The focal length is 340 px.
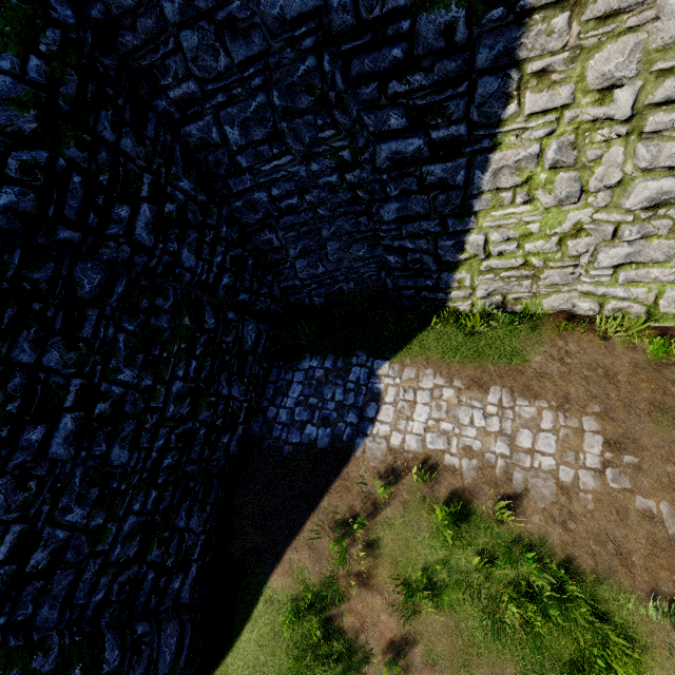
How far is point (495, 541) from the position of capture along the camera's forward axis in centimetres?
535

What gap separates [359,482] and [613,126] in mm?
6438

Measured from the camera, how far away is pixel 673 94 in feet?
12.6

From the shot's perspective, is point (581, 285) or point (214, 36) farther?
point (581, 285)

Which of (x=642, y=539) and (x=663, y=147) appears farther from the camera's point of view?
(x=642, y=539)

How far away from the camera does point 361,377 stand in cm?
725

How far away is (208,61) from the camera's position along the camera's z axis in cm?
482

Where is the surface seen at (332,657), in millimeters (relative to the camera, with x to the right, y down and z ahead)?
(-73, 4909, 5176)

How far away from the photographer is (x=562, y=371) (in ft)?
20.3

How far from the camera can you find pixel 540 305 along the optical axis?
6.79 m

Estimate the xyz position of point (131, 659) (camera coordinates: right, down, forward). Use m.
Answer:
(-3.06, 4.78, 5.00)

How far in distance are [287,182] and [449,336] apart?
14.5 feet

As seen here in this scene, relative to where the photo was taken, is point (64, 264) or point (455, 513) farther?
point (455, 513)

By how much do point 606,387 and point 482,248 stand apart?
10.7ft

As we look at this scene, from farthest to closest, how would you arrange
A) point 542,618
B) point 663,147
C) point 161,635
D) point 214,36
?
point 161,635
point 542,618
point 214,36
point 663,147

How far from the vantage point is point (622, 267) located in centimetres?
569

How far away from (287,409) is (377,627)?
4047 millimetres

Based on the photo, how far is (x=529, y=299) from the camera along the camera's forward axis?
672cm

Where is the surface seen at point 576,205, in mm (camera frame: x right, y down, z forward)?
(3661, -2028, 5172)

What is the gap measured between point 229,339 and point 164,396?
1602 mm

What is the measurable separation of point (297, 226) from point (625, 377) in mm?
6541

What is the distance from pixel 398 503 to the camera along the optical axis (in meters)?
5.91

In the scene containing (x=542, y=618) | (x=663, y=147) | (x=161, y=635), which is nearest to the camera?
(x=663, y=147)
